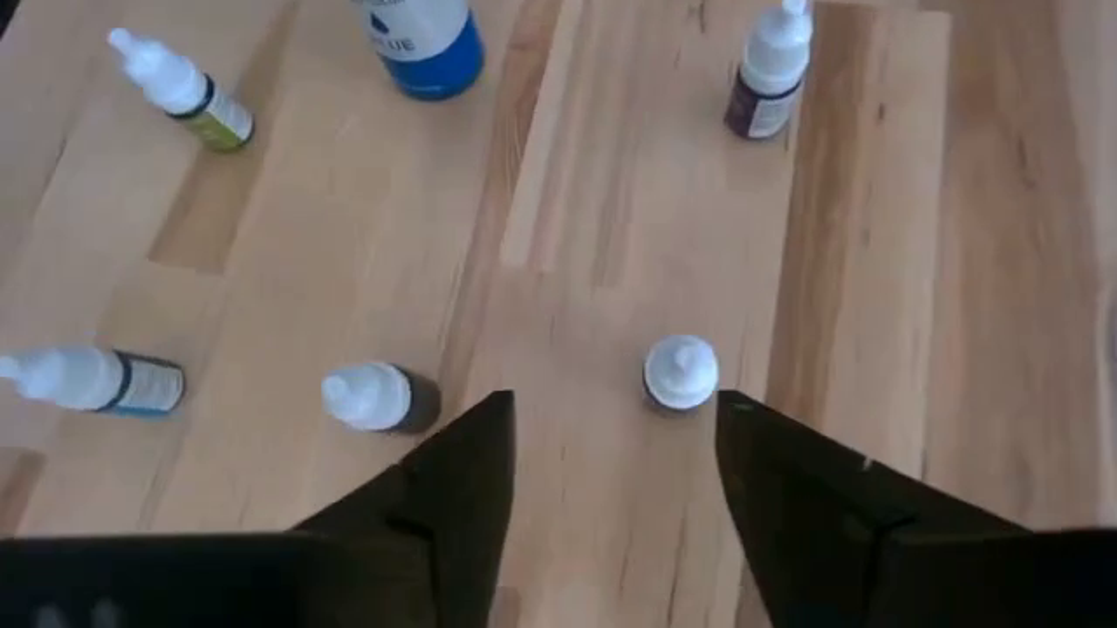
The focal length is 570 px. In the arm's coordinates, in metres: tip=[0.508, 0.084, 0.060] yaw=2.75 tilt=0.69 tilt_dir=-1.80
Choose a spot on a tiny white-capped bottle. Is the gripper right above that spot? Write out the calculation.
Tiny white-capped bottle: at (88, 377)
Where the gripper would land: (631, 443)
Gap right in the image ~ -0.143 m
Gap up in the image ~ 0.014 m
Image right, in the arm's axes = (cos(yaw), sin(yaw)) = (cos(2.75), sin(2.75)) = (-0.924, 0.382)
Image up, in the arm's axes = (-sin(yaw), cos(yaw)) = (-0.382, -0.924)
Move = gap right * image right + gap up * image up = -0.143 * (-0.924, 0.382) + 0.014 * (-0.382, -0.924) = (0.127, -0.068) m
Goal = tip + move = (0.508, 0.084) + (0.127, -0.068) = (0.635, 0.016) m
Distance to move = sqrt(0.127**2 + (-0.068)**2) = 0.144 m
Lined up (within 0.02 m)? 0.144 >= 0.02, so no
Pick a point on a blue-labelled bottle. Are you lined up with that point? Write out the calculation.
Blue-labelled bottle: at (424, 35)
Where the gripper would land: (631, 443)
Gap right in the image ~ -0.058 m
Gap up in the image ~ 0.116 m
Image right, in the arm's axes = (cos(yaw), sin(yaw)) = (cos(2.75), sin(2.75)) = (-0.924, 0.382)
Image up, in the arm's axes = (-sin(yaw), cos(yaw)) = (-0.382, -0.924)
Move = gap right * image right + gap up * image up = -0.058 * (-0.924, 0.382) + 0.116 * (-0.382, -0.924) = (0.009, -0.129) m
Goal = tip + move = (0.508, 0.084) + (0.009, -0.129) = (0.517, -0.045) m
Distance to move = sqrt(0.009**2 + (-0.129)**2) = 0.129 m
Lined up (within 0.02 m)? 0.129 >= 0.02, so no
